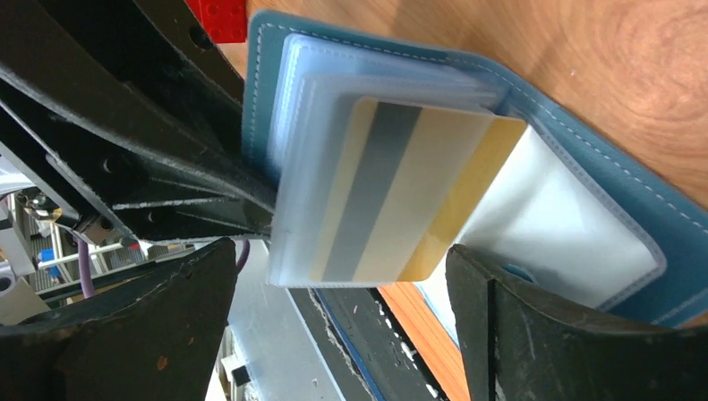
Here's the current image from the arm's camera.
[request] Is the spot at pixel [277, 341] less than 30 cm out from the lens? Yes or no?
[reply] no
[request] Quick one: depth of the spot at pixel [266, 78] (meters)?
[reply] 0.107 m
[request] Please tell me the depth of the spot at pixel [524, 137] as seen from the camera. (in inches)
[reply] 4.7 in
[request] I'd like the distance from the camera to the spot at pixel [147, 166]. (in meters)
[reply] 0.141 m
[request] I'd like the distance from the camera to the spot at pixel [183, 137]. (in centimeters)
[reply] 12.2 cm
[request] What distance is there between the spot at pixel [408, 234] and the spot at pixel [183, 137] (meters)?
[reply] 0.081 m
